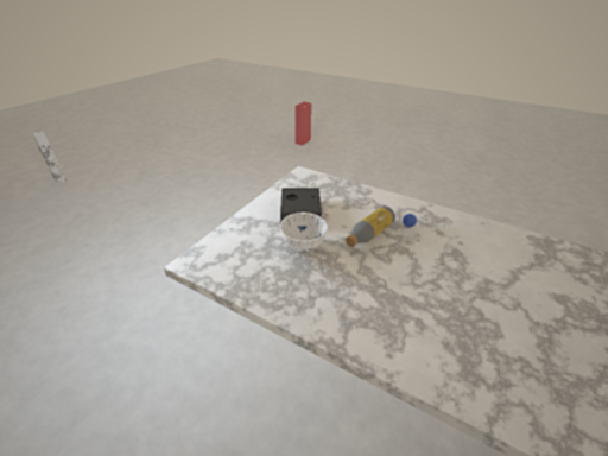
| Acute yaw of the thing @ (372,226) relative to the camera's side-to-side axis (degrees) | 46° |
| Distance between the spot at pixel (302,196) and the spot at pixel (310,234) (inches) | 5.9 inches |
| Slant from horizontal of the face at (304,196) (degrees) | 1° |
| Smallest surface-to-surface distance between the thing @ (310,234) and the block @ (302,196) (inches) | 1.2 inches |
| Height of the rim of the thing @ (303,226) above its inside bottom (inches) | 2.4 inches |
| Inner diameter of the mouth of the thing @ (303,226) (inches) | 4.5 inches |
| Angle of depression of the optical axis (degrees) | 37° |
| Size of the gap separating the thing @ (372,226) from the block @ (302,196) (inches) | 3.8 inches |
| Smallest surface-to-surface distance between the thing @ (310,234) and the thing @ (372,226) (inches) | 2.1 inches |
